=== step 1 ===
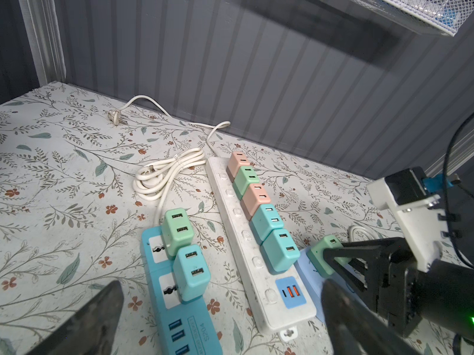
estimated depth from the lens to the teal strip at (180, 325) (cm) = 19.8
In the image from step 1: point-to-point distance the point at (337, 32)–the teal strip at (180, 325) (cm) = 61.9
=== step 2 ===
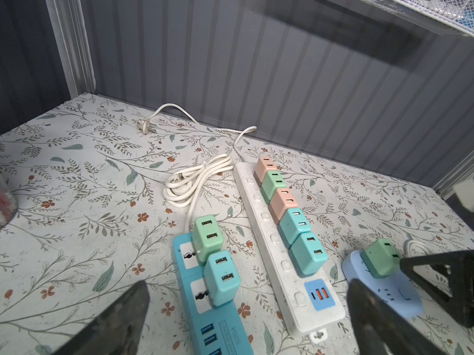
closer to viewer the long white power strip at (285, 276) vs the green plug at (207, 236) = green plug
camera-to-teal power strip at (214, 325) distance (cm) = 21.3
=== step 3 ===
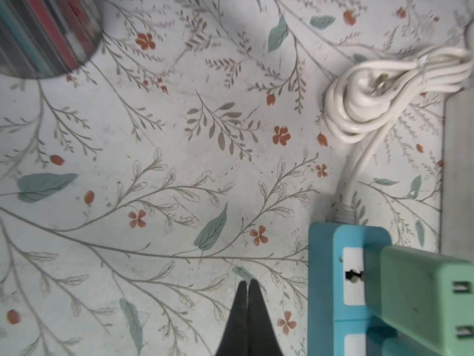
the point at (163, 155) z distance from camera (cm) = 15.1
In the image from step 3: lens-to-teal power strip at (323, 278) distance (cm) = 13.6
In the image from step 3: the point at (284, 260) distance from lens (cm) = 15.3
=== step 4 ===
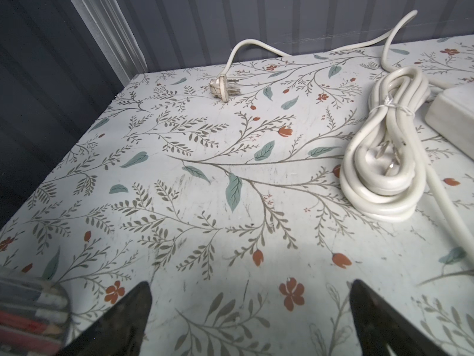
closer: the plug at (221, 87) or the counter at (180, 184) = counter
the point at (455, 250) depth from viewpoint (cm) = 11.9
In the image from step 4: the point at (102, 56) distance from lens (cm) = 38.0
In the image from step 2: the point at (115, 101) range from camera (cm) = 55.4
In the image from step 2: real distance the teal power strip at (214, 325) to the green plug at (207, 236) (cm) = 8.6
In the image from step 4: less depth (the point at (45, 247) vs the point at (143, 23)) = point at (45, 247)
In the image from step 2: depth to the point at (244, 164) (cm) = 43.9
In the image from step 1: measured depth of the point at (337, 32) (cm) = 49.1
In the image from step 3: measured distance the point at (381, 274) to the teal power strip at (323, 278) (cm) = 3.6
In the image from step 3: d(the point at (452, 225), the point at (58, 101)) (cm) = 33.9
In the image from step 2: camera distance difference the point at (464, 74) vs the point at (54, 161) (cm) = 12.3
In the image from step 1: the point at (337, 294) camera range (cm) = 8.5
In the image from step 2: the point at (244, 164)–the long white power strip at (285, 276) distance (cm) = 23.4
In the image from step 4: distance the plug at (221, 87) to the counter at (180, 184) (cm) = 12.9
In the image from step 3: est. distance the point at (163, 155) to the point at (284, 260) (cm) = 11.8
